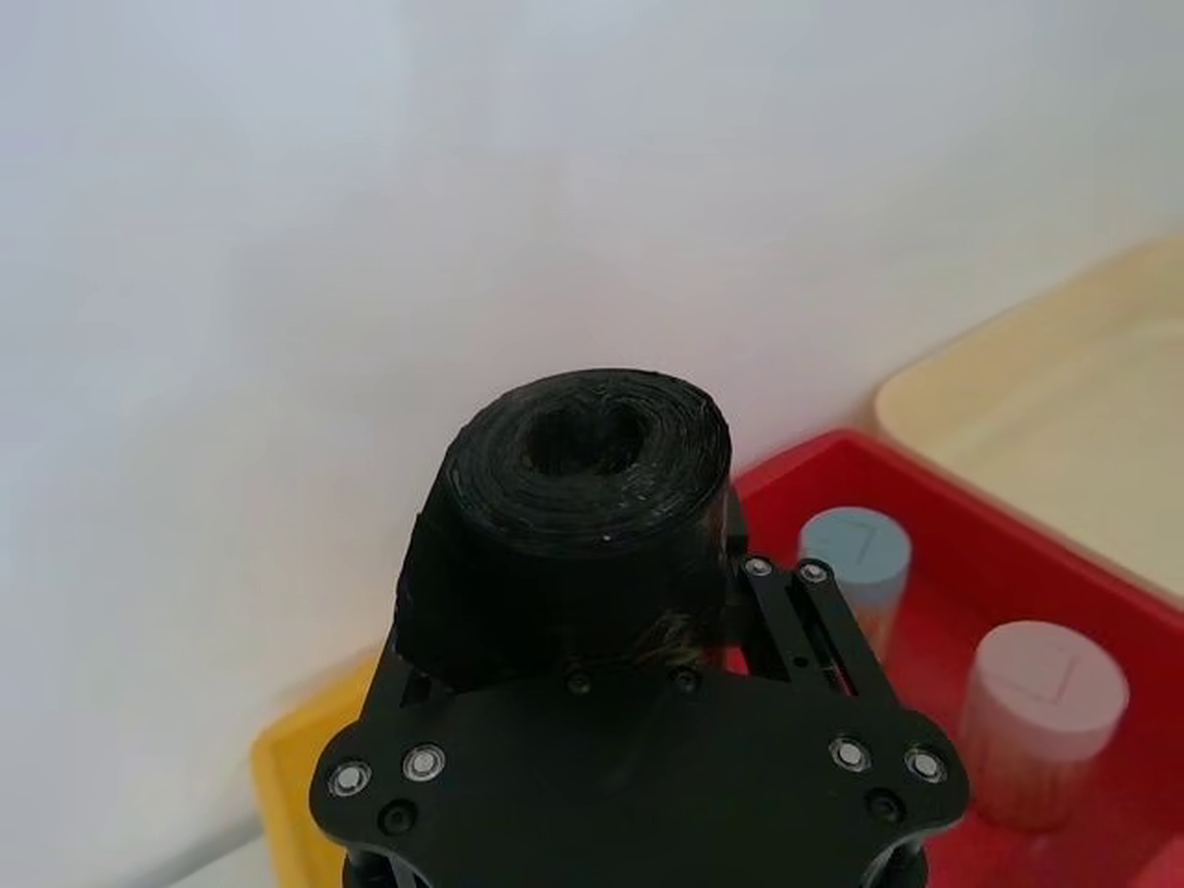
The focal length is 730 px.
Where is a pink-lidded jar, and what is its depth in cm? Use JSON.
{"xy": [1046, 694], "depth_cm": 27.4}
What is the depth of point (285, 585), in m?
0.293
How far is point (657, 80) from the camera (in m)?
0.298
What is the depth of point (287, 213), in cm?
24.1
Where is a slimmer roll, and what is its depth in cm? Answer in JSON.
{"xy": [565, 550], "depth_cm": 10.9}
